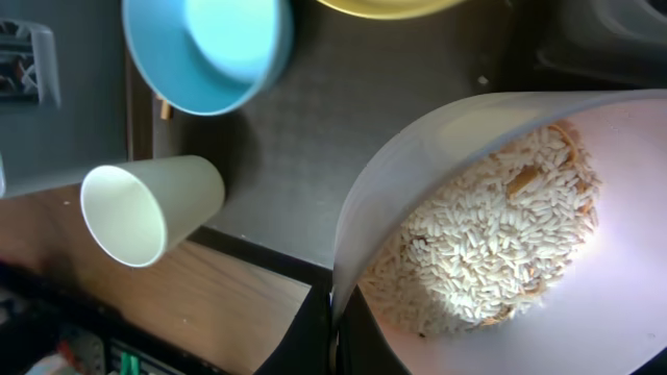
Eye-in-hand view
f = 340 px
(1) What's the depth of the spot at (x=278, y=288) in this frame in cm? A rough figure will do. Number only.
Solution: 31
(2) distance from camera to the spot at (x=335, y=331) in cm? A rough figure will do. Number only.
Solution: 7
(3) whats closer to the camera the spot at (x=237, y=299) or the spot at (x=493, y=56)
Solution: spot at (x=493, y=56)
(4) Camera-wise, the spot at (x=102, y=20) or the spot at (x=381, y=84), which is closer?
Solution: spot at (x=381, y=84)
